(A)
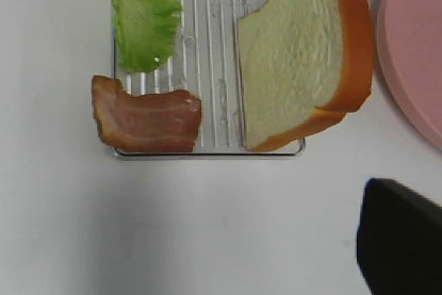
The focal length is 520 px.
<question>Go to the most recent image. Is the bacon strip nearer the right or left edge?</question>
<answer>left</answer>
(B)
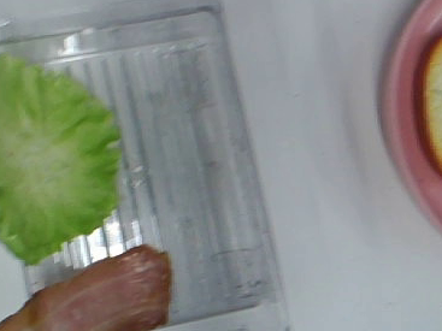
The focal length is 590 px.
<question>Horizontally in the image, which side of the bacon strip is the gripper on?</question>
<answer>right</answer>
